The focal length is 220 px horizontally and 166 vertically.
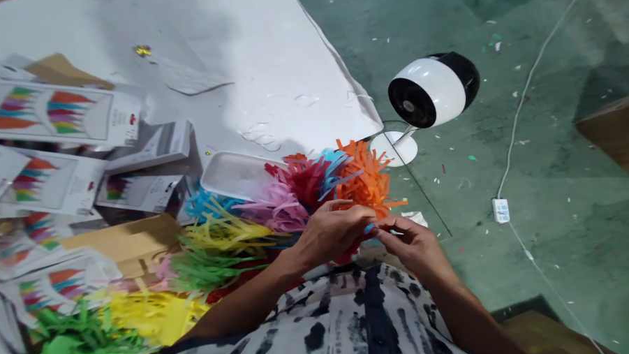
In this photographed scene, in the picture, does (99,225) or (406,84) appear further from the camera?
(406,84)

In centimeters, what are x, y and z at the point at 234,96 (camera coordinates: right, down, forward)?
(-19.5, -26.0, 59.2)

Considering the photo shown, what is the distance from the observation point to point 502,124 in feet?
4.521

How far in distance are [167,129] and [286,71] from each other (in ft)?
1.127

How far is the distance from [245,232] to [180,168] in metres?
0.252

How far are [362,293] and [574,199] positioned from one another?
1.903 meters

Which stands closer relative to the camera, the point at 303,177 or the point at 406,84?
the point at 303,177

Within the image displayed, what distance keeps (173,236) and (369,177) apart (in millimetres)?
483

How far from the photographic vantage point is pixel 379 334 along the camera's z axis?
0.226 meters

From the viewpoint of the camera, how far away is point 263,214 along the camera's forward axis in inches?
18.88

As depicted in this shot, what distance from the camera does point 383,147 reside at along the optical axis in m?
1.325

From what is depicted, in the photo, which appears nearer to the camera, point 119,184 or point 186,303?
point 186,303

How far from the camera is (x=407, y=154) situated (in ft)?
4.275

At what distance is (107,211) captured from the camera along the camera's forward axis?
0.539m

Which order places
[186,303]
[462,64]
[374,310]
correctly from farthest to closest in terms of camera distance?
1. [462,64]
2. [186,303]
3. [374,310]

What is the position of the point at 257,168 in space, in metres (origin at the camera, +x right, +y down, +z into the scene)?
(-0.132, -0.024, 0.533)

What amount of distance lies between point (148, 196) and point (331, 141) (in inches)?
17.39

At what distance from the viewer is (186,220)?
0.513 m

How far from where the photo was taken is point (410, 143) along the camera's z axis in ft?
4.230

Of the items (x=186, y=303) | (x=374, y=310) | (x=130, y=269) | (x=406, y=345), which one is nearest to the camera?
(x=406, y=345)

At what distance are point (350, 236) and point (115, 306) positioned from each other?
2.033 feet

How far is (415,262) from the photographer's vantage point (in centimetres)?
25.6

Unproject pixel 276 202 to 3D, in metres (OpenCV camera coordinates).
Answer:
(-0.078, 0.073, 0.462)
